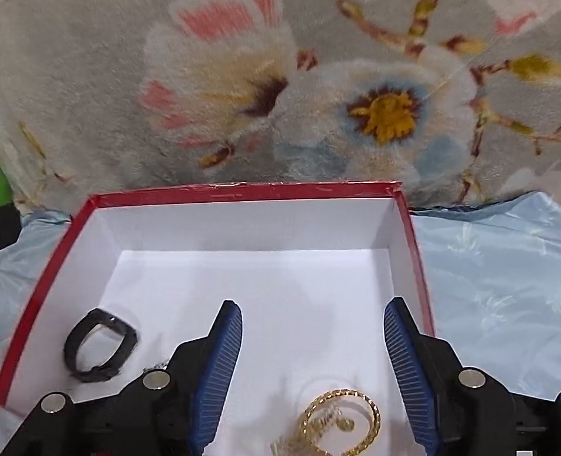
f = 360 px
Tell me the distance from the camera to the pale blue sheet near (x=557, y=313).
That's 28.7 cm.

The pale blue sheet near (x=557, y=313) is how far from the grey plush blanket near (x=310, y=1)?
I get 38.4 cm.

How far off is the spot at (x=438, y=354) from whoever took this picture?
Close to 8.5 cm.

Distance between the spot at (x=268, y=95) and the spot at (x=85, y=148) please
26.8 cm or so.

